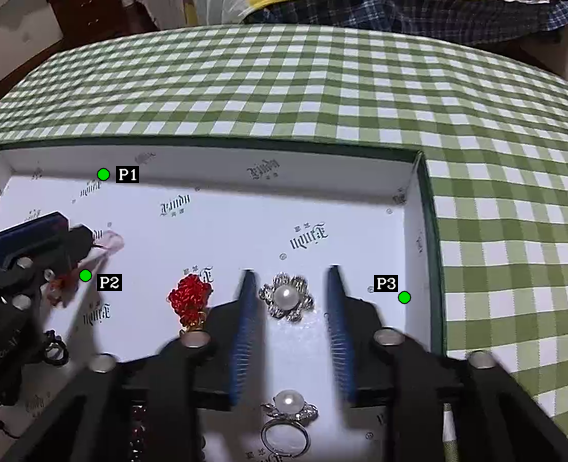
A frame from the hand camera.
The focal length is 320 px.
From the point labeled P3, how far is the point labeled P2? 167 millimeters.
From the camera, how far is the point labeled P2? 151 millimeters.
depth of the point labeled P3 133 millimeters.
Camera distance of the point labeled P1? 184 millimeters.
